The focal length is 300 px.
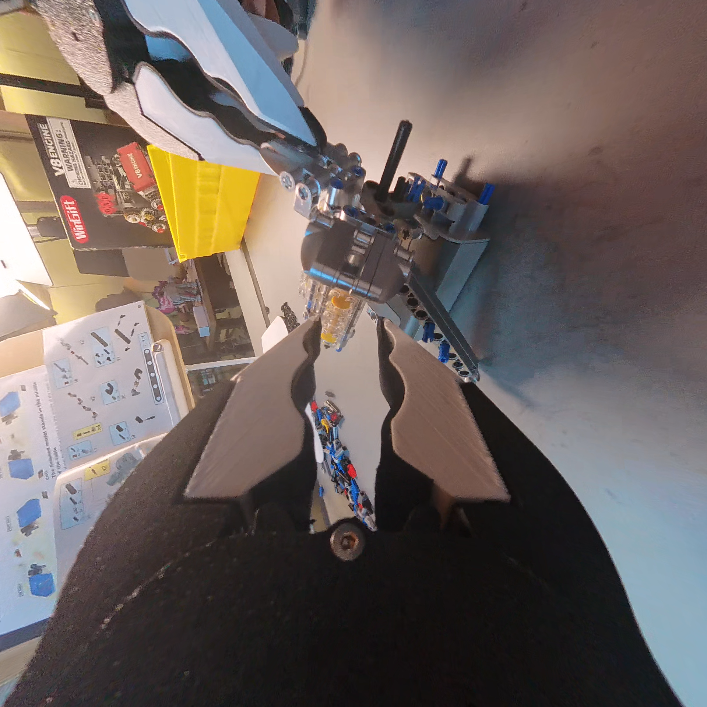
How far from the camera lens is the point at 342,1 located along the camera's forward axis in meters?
0.193

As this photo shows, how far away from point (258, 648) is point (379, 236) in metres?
0.114

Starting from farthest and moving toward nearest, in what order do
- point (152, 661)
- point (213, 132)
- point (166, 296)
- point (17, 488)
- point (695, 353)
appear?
point (166, 296) > point (17, 488) > point (213, 132) > point (695, 353) > point (152, 661)

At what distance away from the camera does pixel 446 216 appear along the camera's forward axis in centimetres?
13.8

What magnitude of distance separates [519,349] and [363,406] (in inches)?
6.86

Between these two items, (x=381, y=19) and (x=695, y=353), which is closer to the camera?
(x=695, y=353)

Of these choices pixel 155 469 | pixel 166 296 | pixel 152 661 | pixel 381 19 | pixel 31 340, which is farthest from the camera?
pixel 166 296

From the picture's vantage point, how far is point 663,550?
118 millimetres

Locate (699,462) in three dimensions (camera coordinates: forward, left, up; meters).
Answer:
(0.103, -0.121, -0.038)

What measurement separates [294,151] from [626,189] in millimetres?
123

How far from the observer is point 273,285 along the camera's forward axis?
0.442 metres

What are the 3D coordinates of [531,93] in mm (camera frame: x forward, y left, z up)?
(119, -72, 105)

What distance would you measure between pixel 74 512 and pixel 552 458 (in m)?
0.453

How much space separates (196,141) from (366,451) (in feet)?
0.922

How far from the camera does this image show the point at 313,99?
0.807ft

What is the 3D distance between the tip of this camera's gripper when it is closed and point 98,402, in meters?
0.386

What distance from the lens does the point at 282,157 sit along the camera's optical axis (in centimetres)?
12.4

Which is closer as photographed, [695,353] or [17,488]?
[695,353]

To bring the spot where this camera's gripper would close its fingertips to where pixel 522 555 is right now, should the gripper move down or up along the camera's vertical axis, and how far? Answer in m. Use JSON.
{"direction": "down", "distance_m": 0.051}

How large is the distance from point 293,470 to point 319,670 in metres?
0.034

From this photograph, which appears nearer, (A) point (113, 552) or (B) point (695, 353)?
(A) point (113, 552)

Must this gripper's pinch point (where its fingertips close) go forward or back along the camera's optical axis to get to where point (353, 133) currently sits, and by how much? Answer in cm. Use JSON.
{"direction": "forward", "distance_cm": 6.2}

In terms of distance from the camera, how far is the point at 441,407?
0.086 m

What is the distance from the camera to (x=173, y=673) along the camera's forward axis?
3.9 centimetres

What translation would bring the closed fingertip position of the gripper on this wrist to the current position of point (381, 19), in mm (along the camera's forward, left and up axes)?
(18, -16, 178)

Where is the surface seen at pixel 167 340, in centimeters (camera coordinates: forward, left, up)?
(39.2, 24.5, 1.7)

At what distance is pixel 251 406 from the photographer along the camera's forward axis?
85mm
